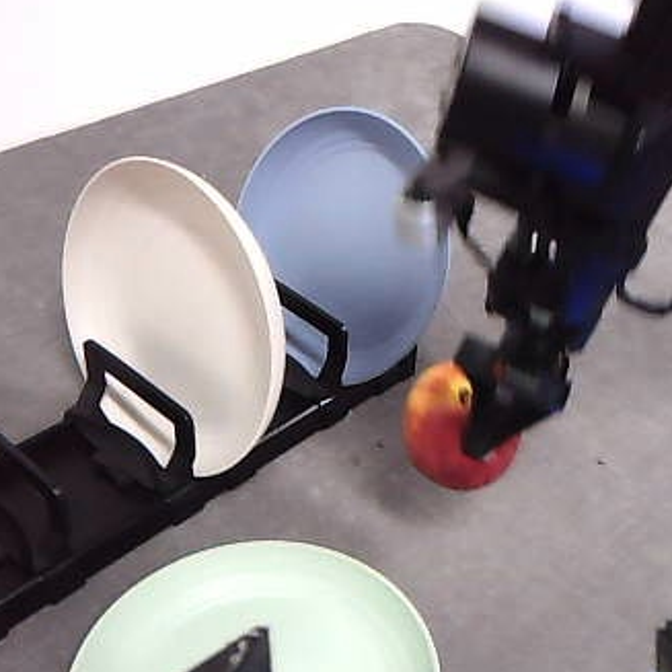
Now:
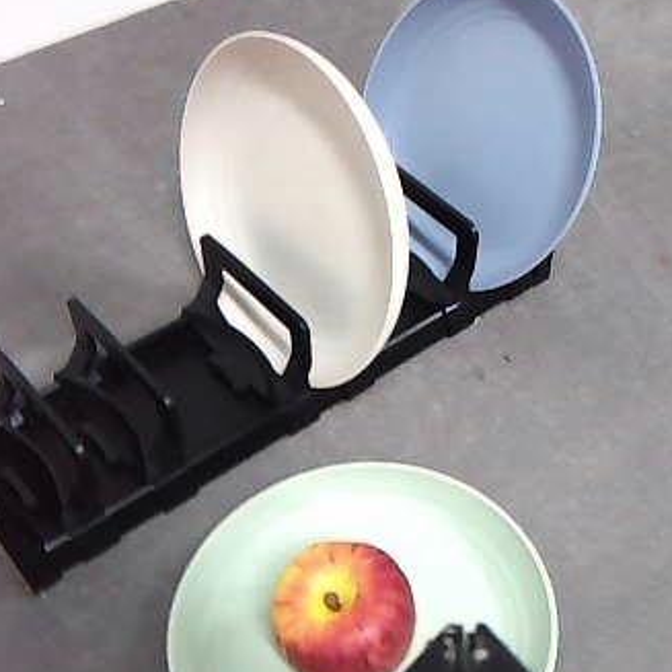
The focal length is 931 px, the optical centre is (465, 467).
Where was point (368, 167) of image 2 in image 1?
[245, 273]
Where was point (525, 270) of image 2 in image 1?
[391, 364]
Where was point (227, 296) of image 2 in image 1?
[109, 399]
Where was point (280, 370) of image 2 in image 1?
[164, 463]
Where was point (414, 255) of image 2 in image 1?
[289, 355]
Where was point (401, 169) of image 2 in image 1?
[275, 277]
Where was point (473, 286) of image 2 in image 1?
[345, 381]
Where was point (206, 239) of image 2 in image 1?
[89, 343]
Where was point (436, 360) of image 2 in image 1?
[314, 449]
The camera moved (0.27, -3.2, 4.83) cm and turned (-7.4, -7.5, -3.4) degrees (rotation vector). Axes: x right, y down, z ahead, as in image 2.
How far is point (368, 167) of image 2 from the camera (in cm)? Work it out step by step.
In image 1: (245, 273)
Lens distortion: small
Corrected for the turn = (245, 273) rotated by (7.4, 7.5, 3.4) degrees = (381, 139)
Parallax in y = 139 − 167 = -28 px
Pixels from centre = 139 − 467 = -328 px
Depth = (focal length × move down − pixels from centre × move ahead) / parallax = (931 × (-3.2) − (-328) × 4.83) / (-28) = (-2979.2 − (-1584.24)) / (-28) = -1394.96 / (-28) = 49.8 cm
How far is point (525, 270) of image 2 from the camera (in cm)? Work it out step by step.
In image 1: (391, 364)
Lens distortion: small
Corrected for the turn = (391, 364) rotated by (7.4, 7.5, 3.4) degrees = (523, 239)
Parallax in y = 239 − 270 = -31 px
Pixels from centre = 239 − 467 = -228 px
Depth = (focal length × move down − pixels from centre × move ahead) / parallax = (931 × (-3.2) − (-228) × 4.83) / (-31) = (-2979.2 − (-1101.24)) / (-31) = -1877.96 / (-31) = 60.6 cm
